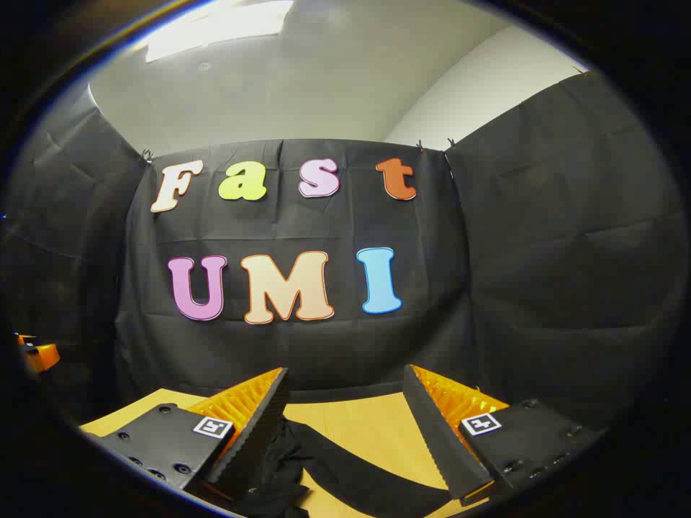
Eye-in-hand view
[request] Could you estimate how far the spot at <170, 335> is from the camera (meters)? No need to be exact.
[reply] Around 0.76 meters.
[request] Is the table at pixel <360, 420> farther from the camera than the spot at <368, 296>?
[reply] Nope.
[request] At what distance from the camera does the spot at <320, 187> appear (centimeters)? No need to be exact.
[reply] I'd estimate 112 centimeters.
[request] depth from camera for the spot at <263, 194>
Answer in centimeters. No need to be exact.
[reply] The depth is 106 centimeters.
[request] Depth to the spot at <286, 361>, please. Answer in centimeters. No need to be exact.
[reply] That's 82 centimeters.
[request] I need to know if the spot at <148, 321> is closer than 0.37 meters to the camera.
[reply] Nope.
